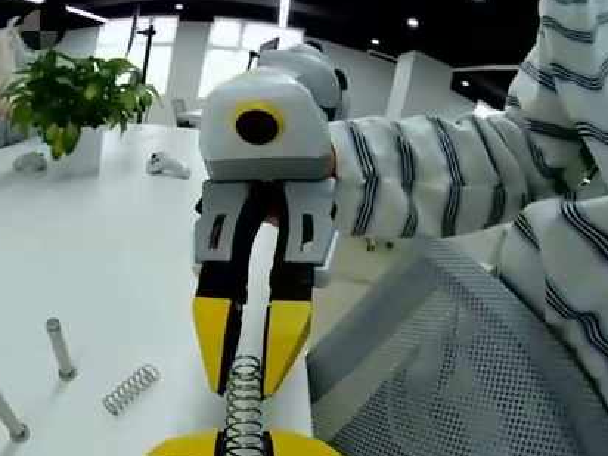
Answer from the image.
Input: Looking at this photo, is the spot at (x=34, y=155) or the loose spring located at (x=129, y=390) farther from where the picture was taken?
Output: spot at (x=34, y=155)
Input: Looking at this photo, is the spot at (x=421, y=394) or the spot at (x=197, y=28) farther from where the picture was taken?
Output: spot at (x=197, y=28)
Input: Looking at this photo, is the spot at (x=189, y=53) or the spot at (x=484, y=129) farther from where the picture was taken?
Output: spot at (x=189, y=53)
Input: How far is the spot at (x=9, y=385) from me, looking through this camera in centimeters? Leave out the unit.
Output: 14.1
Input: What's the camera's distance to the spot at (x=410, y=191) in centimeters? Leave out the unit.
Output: 27.5
